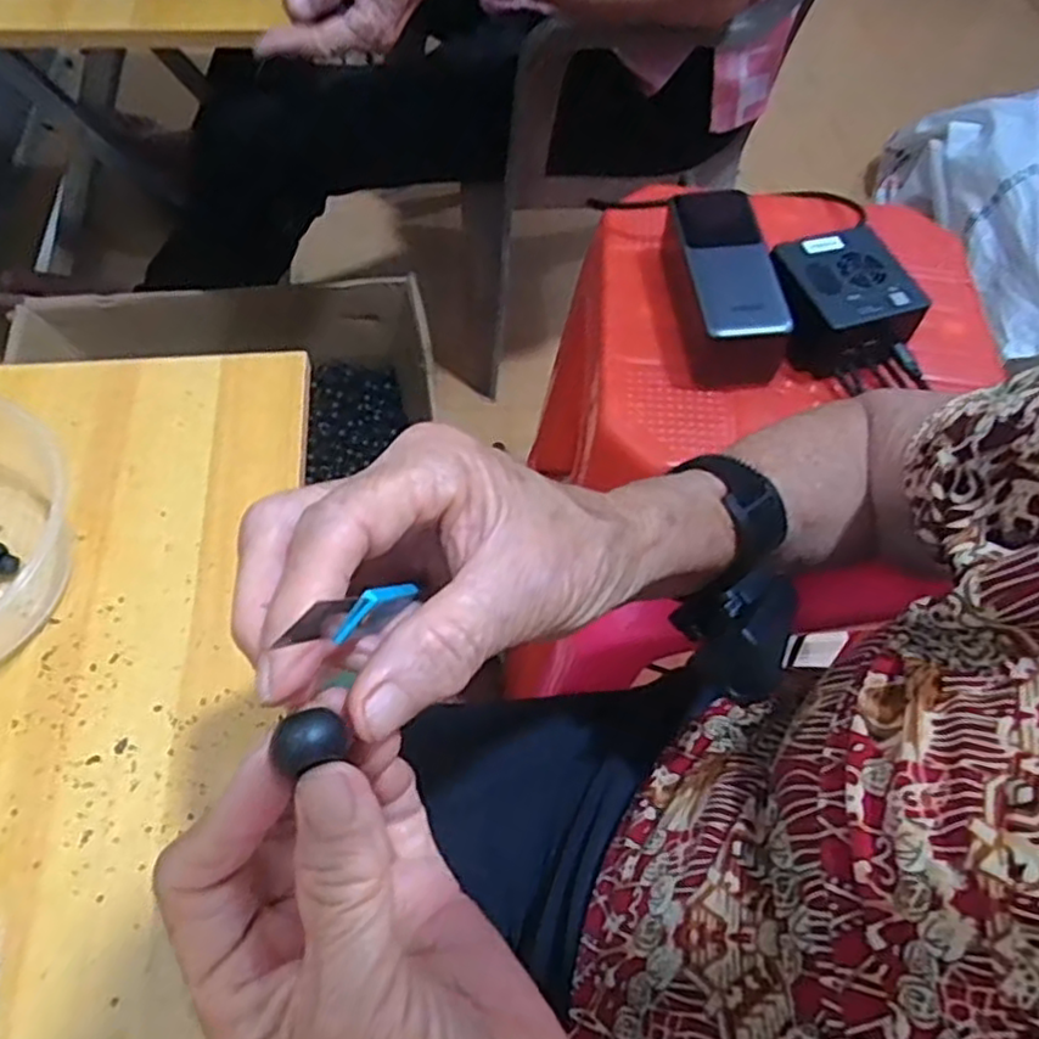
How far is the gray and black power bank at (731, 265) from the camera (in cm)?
50.0
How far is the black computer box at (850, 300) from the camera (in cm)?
51.1
